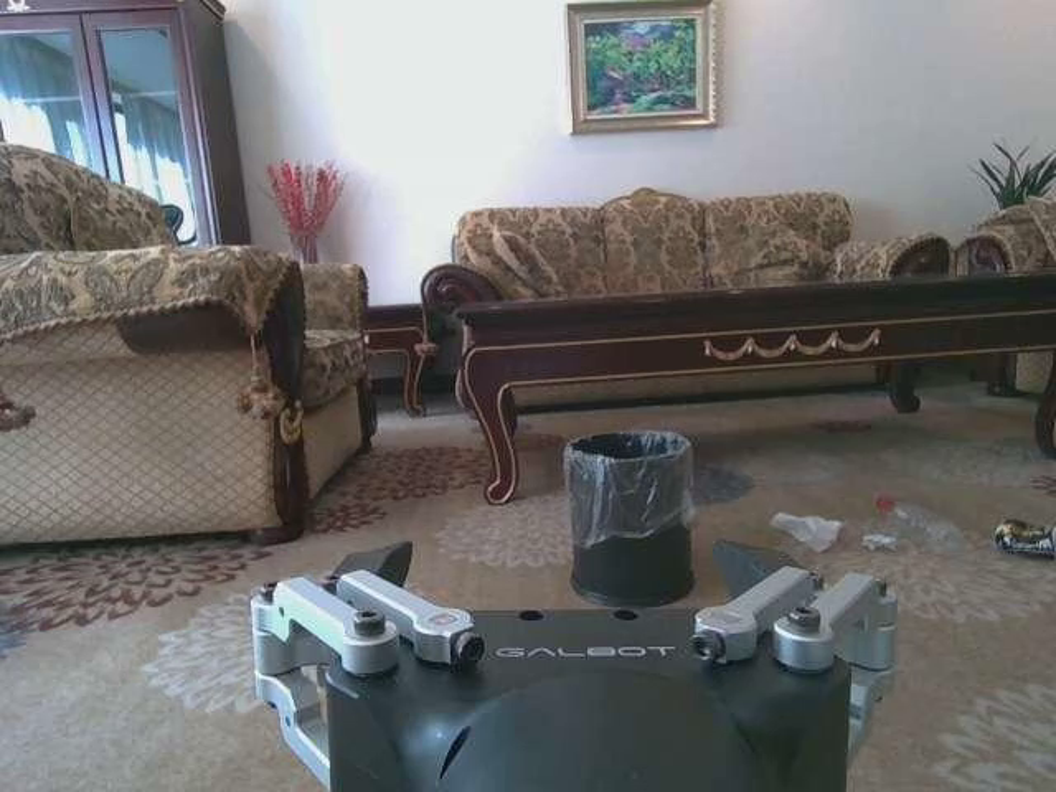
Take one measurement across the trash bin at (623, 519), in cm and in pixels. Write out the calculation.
Actual size ≈ 20.1 cm
Opposite edges: (572, 520), (691, 519)
Size in pixels = √((691 - 572)² + (520 - 519)²) = 119 px
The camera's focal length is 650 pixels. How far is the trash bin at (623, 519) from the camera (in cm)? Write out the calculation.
Depth = focal length × actual size / size in pixels = 650 × 20.1 / 119 = 109.8 cm
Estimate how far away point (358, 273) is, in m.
2.221
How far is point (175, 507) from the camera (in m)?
1.422
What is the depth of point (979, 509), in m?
1.430
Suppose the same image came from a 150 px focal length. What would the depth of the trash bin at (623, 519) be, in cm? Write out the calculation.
Depth = focal length × actual size / size in pixels = 150 × 20.1 / 119 = 25.3 cm
